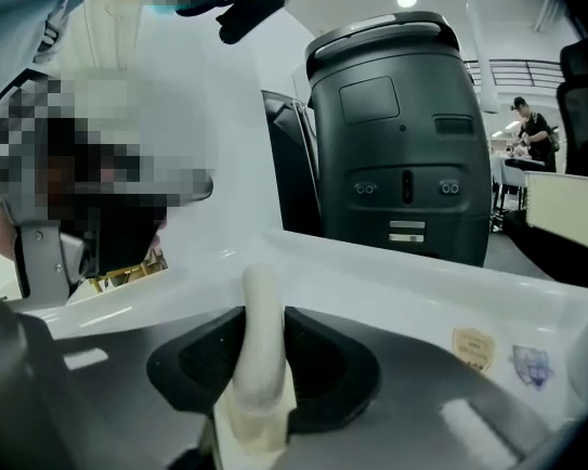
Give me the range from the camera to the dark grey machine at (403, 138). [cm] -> 34.4
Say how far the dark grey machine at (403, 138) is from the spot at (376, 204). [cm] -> 18.8
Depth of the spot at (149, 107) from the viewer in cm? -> 13.5
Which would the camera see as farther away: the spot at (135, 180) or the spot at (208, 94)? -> spot at (208, 94)
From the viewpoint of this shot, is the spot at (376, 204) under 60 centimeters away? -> Yes.
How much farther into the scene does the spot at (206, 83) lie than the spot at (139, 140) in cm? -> 4.3
